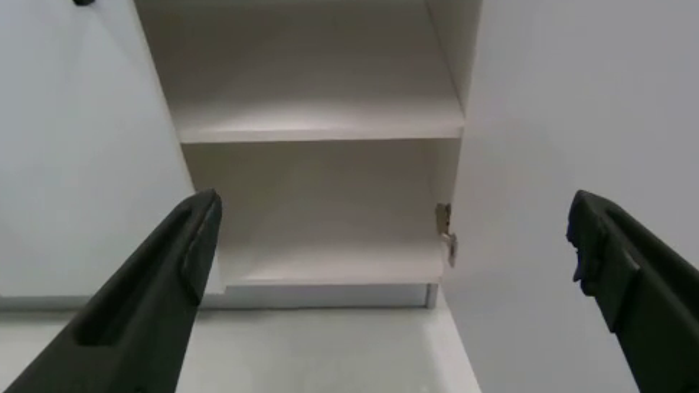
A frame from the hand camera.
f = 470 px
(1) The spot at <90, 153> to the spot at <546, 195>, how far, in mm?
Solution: Around 543 mm.
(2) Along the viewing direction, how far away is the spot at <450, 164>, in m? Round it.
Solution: Roughly 0.70 m from the viewpoint.
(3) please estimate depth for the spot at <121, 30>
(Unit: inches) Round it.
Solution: 20 in, roughly.
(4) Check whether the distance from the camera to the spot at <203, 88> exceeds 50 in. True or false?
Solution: False.
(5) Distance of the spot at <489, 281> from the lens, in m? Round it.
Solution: 0.55 m.
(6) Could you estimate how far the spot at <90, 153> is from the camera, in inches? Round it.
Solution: Somewhere near 24 in.
